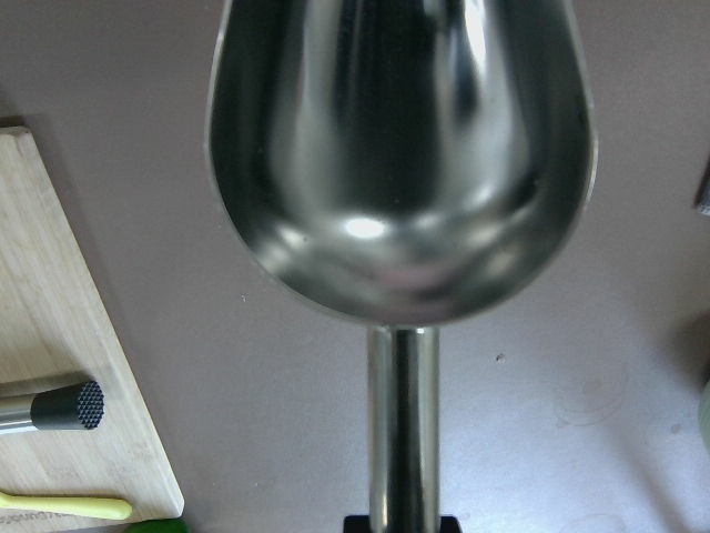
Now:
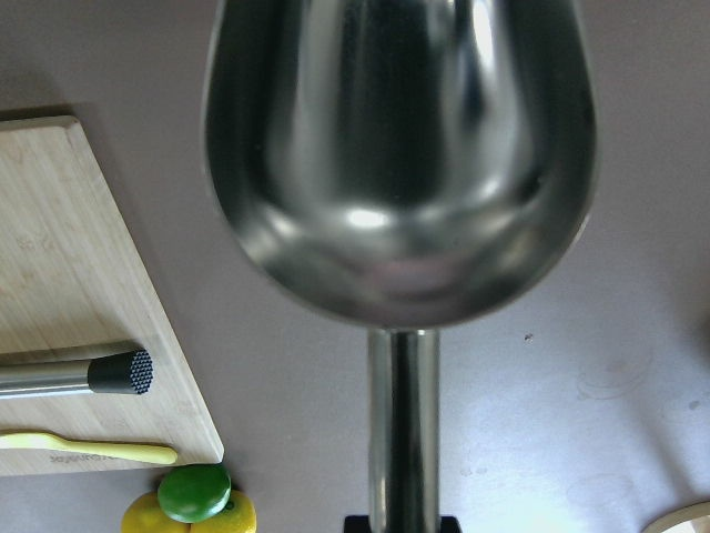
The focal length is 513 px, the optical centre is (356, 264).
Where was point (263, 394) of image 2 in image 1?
[225, 434]
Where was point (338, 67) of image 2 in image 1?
moved
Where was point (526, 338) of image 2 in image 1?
[497, 358]
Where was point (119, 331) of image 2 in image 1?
[67, 361]
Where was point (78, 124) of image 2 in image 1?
[29, 135]
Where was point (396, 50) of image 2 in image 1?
moved
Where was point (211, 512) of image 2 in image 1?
out of view
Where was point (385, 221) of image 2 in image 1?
moved
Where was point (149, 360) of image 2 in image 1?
[100, 393]
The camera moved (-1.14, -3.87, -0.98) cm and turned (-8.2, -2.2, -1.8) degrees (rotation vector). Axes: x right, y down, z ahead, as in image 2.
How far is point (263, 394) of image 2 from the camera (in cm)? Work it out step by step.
Match in image 1: (225, 434)
Lens distortion: small
Corrected for the turn = (225, 434) rotated by (8.2, 2.2, 1.8) degrees = (246, 351)
Disparity in y = 351 − 394 = -43 px
Pixels from centre = 351 − 264 = 87 px
Depth = (focal length × move down − pixels from centre × move ahead) ÷ disparity = (513 × (-3.87) − 87 × (-0.98)) ÷ (-43) = (-1985.31 − (-85.26)) ÷ (-43) = -1900.05 ÷ (-43) = 44.2 cm
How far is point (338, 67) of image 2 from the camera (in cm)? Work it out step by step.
Match in image 1: it moved, so can't triangulate
Estimated depth ≈ 12.9 cm
